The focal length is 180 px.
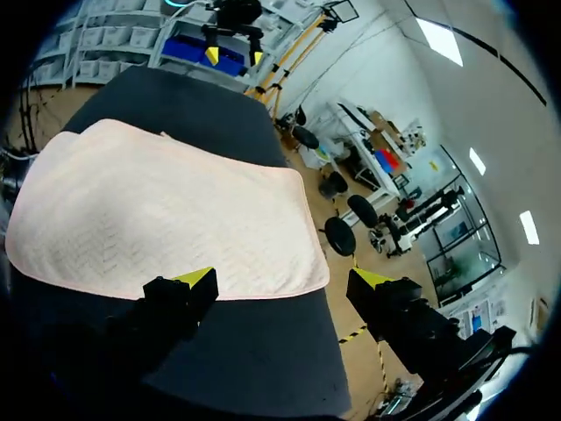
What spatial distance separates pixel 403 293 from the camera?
2.58 inches

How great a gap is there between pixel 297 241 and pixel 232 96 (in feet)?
2.158

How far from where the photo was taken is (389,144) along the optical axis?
2409mm

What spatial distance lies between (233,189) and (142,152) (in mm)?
230

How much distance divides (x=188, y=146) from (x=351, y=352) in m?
1.640

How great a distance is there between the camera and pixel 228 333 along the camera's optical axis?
22.6 cm

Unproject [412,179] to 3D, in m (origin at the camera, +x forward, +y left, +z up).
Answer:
(3.920, -3.307, 0.764)

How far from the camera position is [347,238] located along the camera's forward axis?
123.6 centimetres

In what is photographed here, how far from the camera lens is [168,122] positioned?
15.12 inches

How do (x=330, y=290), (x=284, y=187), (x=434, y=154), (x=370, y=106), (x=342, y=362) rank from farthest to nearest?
(x=434, y=154), (x=370, y=106), (x=330, y=290), (x=284, y=187), (x=342, y=362)

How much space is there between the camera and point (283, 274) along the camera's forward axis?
13.43 inches

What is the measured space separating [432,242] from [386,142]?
278.7cm

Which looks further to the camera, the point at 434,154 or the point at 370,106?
the point at 434,154

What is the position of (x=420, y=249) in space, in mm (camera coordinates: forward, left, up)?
(3463, -3231, -968)

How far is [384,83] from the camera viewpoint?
204.8 centimetres

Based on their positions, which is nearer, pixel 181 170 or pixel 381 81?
pixel 181 170

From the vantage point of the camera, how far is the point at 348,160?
9.343 feet
